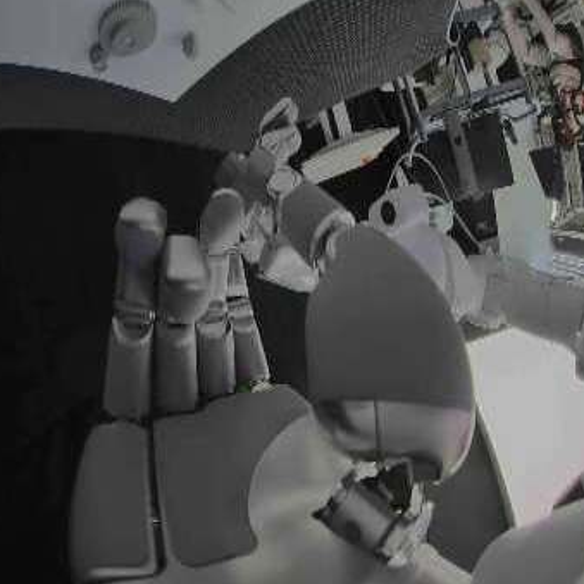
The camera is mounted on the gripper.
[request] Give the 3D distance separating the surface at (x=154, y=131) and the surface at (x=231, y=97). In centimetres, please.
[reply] Roughly 16.1 cm
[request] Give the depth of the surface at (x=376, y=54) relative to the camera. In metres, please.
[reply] Roughly 0.360 m
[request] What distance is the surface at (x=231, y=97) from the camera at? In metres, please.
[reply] Roughly 0.364 m
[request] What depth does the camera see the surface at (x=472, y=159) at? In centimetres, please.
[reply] Roughly 86.1 cm
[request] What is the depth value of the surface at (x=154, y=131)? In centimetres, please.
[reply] Roughly 34.5 cm
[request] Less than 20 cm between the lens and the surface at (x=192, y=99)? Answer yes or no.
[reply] No
